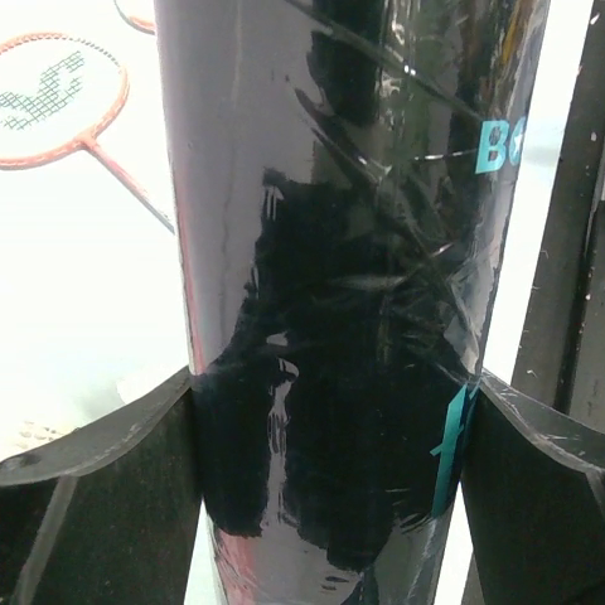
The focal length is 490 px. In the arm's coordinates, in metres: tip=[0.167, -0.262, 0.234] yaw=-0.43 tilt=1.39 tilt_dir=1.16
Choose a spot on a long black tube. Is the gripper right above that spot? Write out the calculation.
Long black tube: pixel (339, 252)
Where the gripper would land: (337, 364)
Gap right in the picture ≈ 0.010 m
Gap up in the picture ≈ -0.009 m (measured in the arm's xy plane; from this camera angle, the point appears above the landing spot)
Picture right, in the arm's axes = (cos(yaw), sin(yaw)) = (cos(-0.43), sin(-0.43)) = (0.909, -0.417)
Picture up, in the arm's axes = (-sin(yaw), cos(yaw)) = (0.417, 0.909)
Move = gap right × picture right + gap up × picture up = 0.010 × (0.909, -0.417) + (-0.009) × (0.417, 0.909) = (0.005, -0.012) m
New position = tip + move = (0.167, -0.262) + (0.005, -0.012) = (0.172, -0.274) m
Distance to move = √(0.005² + (-0.012)²) = 0.013 m
Lined up (within 0.02 m)? 0.013 < 0.02, so yes
